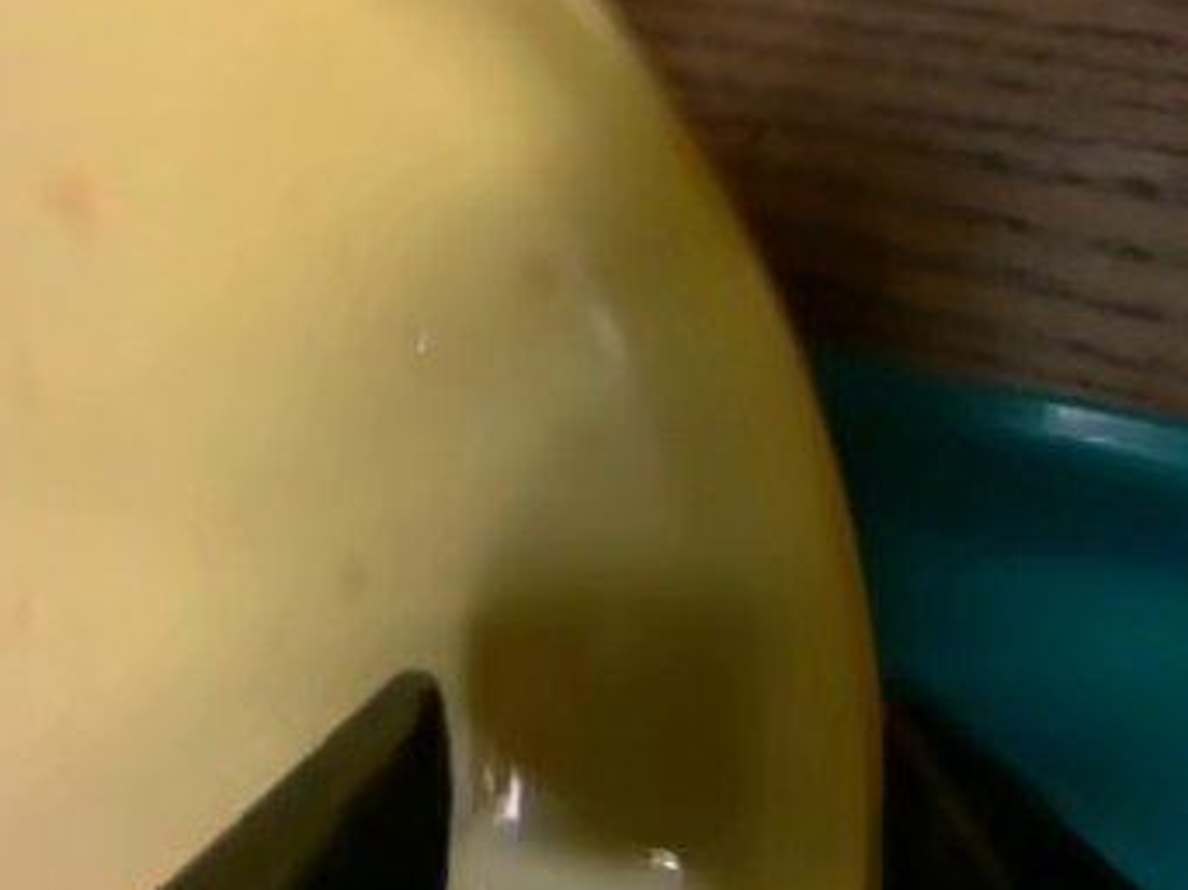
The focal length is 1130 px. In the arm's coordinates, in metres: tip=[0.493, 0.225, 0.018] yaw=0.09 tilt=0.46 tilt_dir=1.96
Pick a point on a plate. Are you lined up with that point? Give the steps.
Plate: at (71, 224)
Where the gripper would land: (653, 721)
Offset right in the image ≈ -0.056 m
Offset up in the image ≈ 0.043 m
Image right, in the arm's axes = (cos(yaw), sin(yaw)) = (cos(0.09), sin(0.09)) = (0.996, 0.090)
Image up, in the arm's axes = (-sin(yaw), cos(yaw)) = (-0.090, 0.996)
Move = offset right × image right + offset up × image up = -0.056 × (0.996, 0.090) + 0.043 × (-0.090, 0.996) = (-0.060, 0.038) m
Goal = tip + move = (0.493, 0.225) + (-0.060, 0.038) = (0.433, 0.263) m
Length of the move = √((-0.060)² + 0.038²) = 0.071 m
Lined up (within 0.02 m)? 0.071 ≥ 0.02, so no
